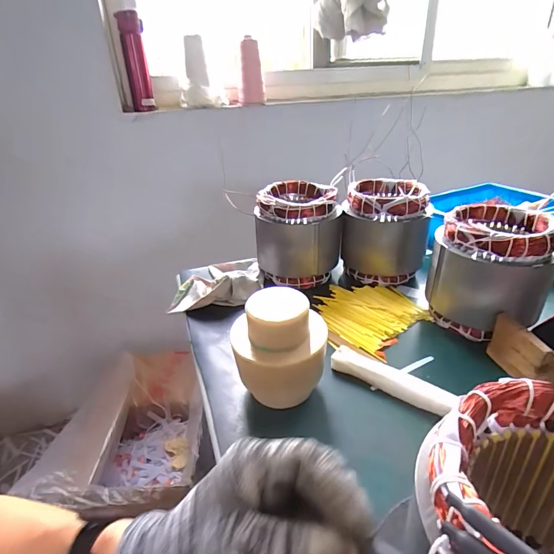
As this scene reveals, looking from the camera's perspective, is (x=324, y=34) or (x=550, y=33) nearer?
(x=324, y=34)

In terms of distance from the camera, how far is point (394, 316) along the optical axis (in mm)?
580

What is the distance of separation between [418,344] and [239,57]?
81.6cm

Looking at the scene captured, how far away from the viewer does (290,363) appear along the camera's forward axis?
1.276ft

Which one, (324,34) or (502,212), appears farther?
(324,34)

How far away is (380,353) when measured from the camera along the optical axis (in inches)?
20.45

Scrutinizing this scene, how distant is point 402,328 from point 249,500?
423 mm

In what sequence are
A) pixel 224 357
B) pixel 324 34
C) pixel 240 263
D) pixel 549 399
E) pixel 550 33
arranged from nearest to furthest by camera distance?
pixel 549 399 → pixel 224 357 → pixel 240 263 → pixel 324 34 → pixel 550 33

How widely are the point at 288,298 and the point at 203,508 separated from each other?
9.82 inches

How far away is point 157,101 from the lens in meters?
1.004

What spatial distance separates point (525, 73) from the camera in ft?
4.142

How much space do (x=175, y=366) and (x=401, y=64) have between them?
116.7cm

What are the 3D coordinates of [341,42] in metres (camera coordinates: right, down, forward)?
(0.180, -0.657, 1.040)

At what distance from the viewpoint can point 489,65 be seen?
1.250 metres

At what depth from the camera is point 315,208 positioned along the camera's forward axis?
23.83 inches

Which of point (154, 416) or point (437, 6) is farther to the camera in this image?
point (437, 6)

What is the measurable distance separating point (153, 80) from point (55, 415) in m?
1.138

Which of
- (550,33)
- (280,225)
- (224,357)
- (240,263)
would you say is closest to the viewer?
(224,357)

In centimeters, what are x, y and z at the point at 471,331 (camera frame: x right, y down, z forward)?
(28.1, 7.9, 53.5)

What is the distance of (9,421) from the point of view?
1.252 m

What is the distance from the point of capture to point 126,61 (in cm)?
90.3

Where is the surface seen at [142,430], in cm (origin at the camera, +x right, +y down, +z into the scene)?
(-38.6, 43.9, 106.2)

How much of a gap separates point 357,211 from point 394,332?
0.216 meters
